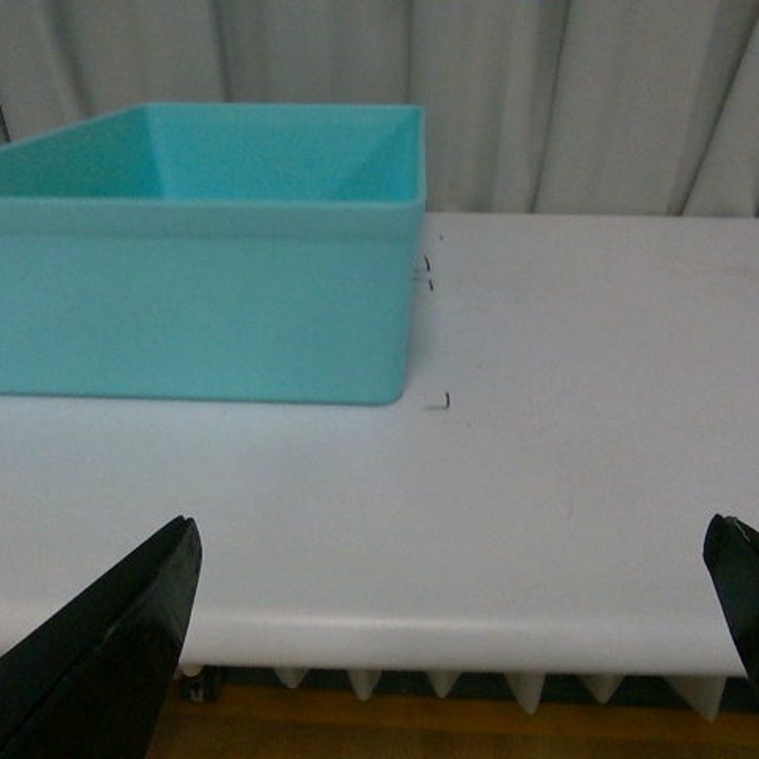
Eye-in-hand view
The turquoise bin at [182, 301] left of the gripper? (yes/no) yes
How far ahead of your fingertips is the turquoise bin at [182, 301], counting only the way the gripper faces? 21.9 cm
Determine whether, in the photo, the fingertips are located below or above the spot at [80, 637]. above
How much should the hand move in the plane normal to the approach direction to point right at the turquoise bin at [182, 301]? 11.1 cm left; 5.1 cm down
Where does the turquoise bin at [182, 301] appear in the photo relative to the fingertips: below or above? above
